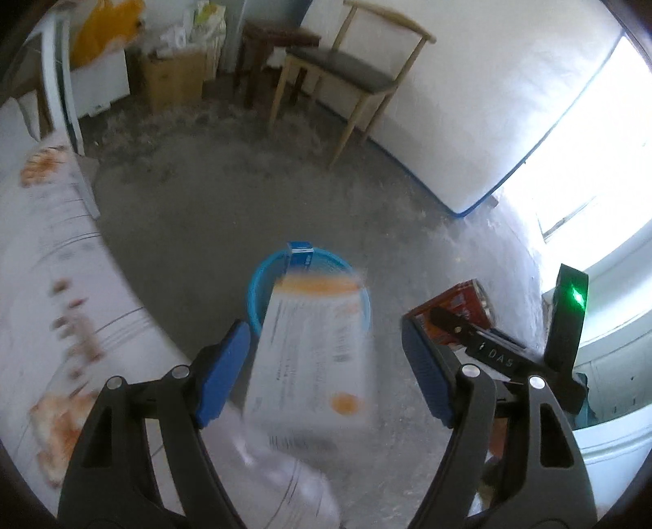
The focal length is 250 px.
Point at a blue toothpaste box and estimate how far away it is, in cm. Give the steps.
Pixel: (300, 250)
Opposite edges: (287, 256), (312, 256)
Size in pixels = 312 - 287 = 25 px
Physical size: about 5.4 cm
Distance from the camera = focal length * physical size / size in pixels = 250 * 5.4 / 25 = 54.0 cm
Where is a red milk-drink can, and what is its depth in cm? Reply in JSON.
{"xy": [467, 300], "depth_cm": 21.5}
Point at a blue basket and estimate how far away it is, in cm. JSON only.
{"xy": [324, 261], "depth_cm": 56.6}
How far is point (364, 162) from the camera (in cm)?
115.3
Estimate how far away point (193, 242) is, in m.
0.679
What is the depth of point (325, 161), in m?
1.054
